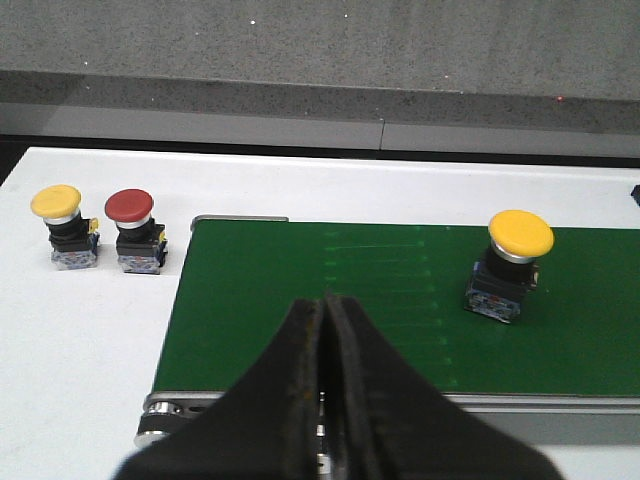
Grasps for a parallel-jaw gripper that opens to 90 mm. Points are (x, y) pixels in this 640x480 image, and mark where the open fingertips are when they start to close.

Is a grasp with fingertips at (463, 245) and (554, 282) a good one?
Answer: Yes

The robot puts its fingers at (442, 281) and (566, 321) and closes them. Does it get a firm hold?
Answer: No

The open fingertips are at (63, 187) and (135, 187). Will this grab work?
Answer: No

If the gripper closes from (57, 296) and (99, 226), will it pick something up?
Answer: No

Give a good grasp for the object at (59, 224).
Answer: [[29, 238], [101, 212]]

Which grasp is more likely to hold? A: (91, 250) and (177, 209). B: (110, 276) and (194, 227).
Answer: A

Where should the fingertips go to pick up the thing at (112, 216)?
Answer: [[102, 227], [170, 231]]

